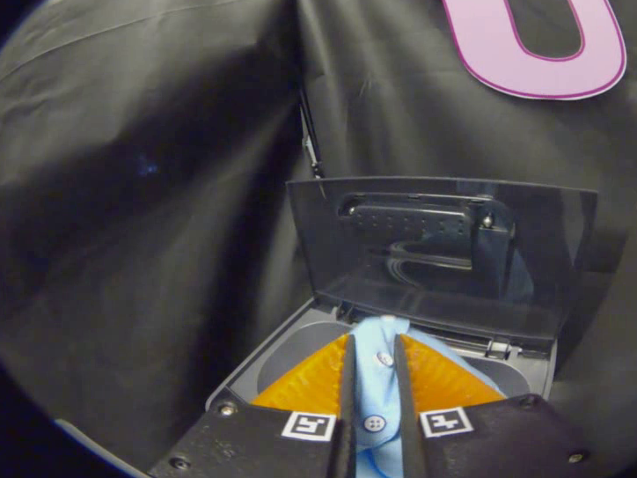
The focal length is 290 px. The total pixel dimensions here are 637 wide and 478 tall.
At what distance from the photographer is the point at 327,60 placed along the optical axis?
1.296 feet

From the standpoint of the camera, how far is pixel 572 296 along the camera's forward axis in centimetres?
19.7

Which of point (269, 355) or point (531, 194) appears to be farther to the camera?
point (269, 355)

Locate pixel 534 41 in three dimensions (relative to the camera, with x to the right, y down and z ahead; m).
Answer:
(0.279, -0.316, 0.218)

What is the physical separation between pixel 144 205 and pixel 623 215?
0.711 m

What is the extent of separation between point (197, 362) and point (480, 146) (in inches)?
24.77

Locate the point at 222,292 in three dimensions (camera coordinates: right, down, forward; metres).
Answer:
(-0.165, 0.103, 0.461)

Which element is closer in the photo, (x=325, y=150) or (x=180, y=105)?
(x=180, y=105)

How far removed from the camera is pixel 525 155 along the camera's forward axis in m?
0.328

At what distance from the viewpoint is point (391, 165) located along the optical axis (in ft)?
1.568

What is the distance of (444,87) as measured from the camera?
35.8cm

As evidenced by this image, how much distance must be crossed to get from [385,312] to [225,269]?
0.869 feet

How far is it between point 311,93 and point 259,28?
0.581 ft

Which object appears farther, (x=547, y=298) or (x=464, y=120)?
(x=464, y=120)

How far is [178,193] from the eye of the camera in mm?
392

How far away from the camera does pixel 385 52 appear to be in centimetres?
37.7

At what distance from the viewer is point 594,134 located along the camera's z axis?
0.232 meters
